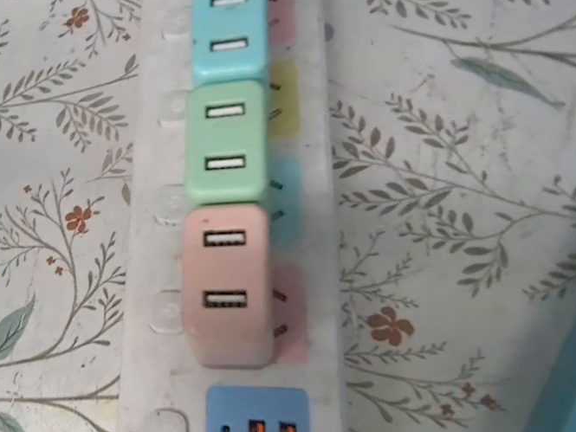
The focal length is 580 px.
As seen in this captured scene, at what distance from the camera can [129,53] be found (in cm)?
30.2

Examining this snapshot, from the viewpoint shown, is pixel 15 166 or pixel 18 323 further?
pixel 15 166

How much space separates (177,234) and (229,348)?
0.064m

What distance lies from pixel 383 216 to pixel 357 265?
0.023 metres

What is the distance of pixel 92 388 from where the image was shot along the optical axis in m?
0.236

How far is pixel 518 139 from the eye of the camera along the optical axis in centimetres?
28.2

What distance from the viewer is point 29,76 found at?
29.7 cm

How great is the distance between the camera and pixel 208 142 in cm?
19.5

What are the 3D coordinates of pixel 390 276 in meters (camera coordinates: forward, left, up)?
(0.259, -0.036, -0.023)

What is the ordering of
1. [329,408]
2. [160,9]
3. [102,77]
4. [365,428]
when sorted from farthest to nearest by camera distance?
[102,77], [160,9], [365,428], [329,408]

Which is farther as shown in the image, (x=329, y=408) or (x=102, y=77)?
(x=102, y=77)

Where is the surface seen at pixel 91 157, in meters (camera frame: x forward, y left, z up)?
(0.278, 0.095, 0.028)

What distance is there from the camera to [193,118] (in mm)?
198

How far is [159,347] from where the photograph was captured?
8.41 inches

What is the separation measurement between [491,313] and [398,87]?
9.8 centimetres

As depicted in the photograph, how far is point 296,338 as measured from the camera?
21.8 cm

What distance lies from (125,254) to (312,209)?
8.4 centimetres

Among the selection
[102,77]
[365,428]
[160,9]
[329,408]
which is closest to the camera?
[329,408]

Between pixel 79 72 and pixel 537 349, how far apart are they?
229 millimetres

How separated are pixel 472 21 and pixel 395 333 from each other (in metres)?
0.136

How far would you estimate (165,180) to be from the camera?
24.0 centimetres

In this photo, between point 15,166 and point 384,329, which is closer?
point 384,329

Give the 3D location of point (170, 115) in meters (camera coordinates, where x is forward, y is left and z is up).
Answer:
(0.250, 0.050, 0.040)
